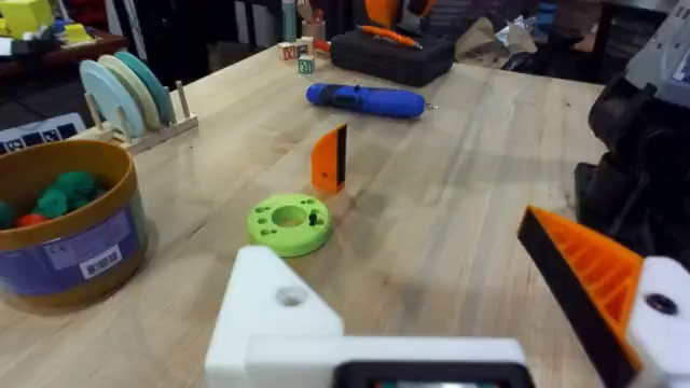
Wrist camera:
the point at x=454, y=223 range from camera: 17.5 in.
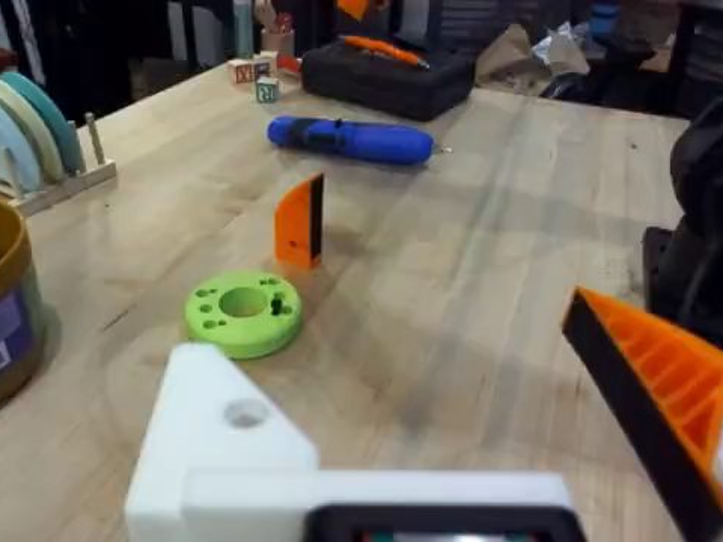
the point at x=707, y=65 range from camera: 62.1 in.
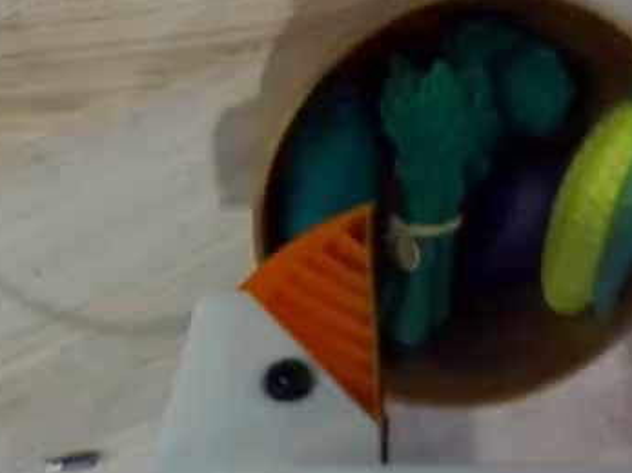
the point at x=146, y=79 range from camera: 11.2 in.
